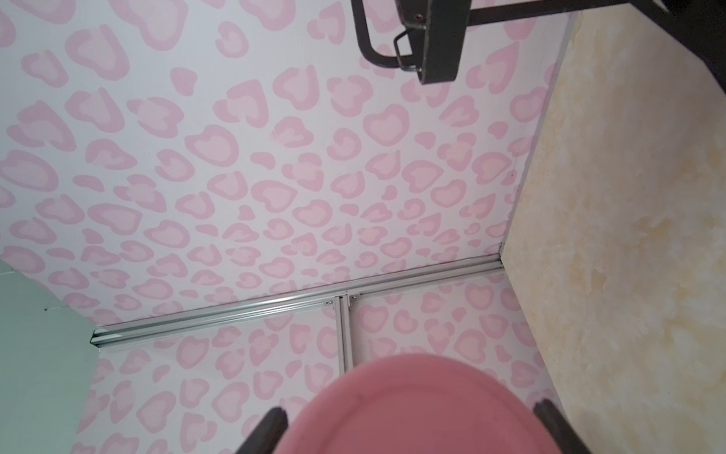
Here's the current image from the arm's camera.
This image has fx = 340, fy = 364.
Seen from the camera, pixel <415, 143> lies further off than pixel <422, 383> by about 490 millimeters.
From the lens, pixel <608, 42> is about 347 millimeters away.
The straight-line distance between pixel <608, 42> and pixel <280, 206> is 537 millimeters.
In camera coordinates, pixel <352, 162> has a depth of 583 millimeters.
From the viewpoint, pixel <280, 206> is farther than pixel <618, 363> by approximately 246 millimeters.
Seen from the camera, pixel <174, 12> lies at a depth of 417 millimeters.
The direct distance between pixel <422, 383> and pixel <174, 12> works out to 484 millimeters.
